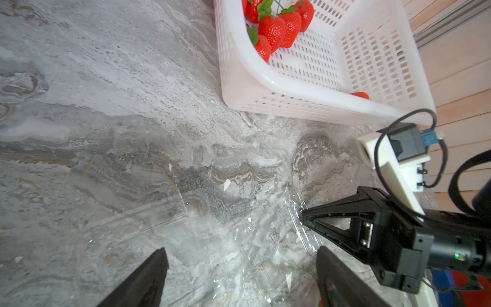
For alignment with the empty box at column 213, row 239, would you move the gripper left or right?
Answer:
left
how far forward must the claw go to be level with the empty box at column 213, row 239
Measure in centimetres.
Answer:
5.7 centimetres
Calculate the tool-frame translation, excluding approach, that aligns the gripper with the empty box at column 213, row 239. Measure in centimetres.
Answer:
left by 2.8 centimetres, then down by 5.9 centimetres
